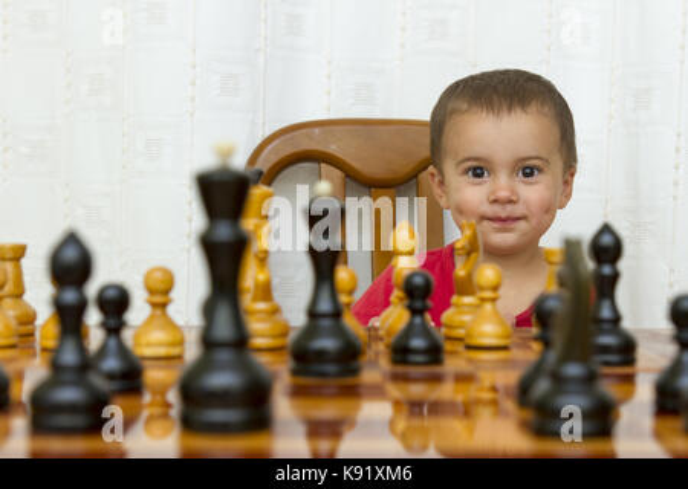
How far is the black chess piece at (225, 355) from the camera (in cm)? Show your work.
Edges: (227, 167), (225, 432)
Real size ≈ 11.0 cm
Size in pixels = √((227 − 225)² + (432 − 167)²) = 265 px
Focal length ≈ 1690 px
Depth = focal length × real size ÷ size in pixels = 1690 × 11.0 ÷ 265 = 70.2 cm
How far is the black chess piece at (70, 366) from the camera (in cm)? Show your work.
Edges: (70, 230), (69, 434)
Real size ≈ 8.6 cm
Size in pixels = √((70 − 69)² + (434 − 230)²) = 204 px
Depth = focal length × real size ÷ size in pixels = 1690 × 8.6 ÷ 204 = 71.2 cm
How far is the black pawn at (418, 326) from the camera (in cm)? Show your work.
Edges: (417, 270), (417, 365)
Real size ≈ 4.7 cm
Size in pixels = 365 − 270 = 95 px
Depth = focal length × real size ÷ size in pixels = 1690 × 4.7 ÷ 95 = 83.6 cm
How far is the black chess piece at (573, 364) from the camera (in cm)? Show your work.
Edges: (574, 238), (574, 439)
Real size ≈ 8.3 cm
Size in pixels = 439 − 238 = 201 px
Depth = focal length × real size ÷ size in pixels = 1690 × 8.3 ÷ 201 = 69.8 cm
